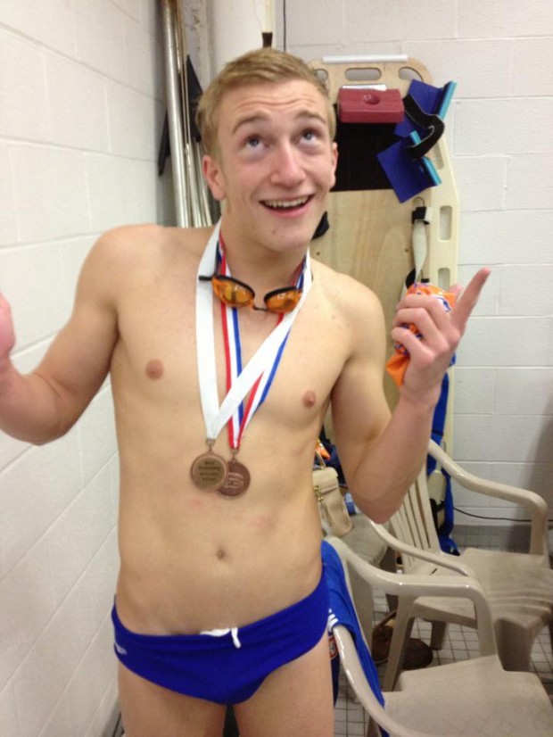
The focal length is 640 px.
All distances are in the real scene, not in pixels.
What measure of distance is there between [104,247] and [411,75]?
1927 mm

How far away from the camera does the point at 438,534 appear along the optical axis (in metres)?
2.71

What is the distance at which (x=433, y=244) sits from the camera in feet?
8.45

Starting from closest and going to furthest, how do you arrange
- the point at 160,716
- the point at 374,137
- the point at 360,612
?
1. the point at 160,716
2. the point at 360,612
3. the point at 374,137

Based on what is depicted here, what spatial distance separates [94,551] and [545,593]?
1386 mm

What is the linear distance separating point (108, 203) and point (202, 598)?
1155 millimetres

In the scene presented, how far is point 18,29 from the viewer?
129 cm

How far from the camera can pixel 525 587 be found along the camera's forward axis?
2.04 metres

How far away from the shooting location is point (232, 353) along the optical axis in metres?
1.06

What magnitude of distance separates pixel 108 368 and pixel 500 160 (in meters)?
2.10

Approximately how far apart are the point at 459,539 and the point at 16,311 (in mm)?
2385

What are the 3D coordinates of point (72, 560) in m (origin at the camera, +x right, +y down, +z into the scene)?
(-0.51, 0.48, 1.60)

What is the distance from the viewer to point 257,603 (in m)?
1.09

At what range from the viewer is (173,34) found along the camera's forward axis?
86.2 inches

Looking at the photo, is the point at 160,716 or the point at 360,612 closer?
the point at 160,716

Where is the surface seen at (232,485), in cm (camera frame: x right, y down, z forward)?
(-7, 19, 105)

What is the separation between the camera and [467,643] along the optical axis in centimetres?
239

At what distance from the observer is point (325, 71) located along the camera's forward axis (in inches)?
96.7

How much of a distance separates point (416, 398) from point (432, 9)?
2.14 metres

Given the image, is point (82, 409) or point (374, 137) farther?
point (374, 137)

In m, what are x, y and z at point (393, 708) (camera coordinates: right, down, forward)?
(0.28, 0.80, 1.50)

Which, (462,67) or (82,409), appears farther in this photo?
(462,67)

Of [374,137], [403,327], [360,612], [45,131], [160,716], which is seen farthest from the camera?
[374,137]
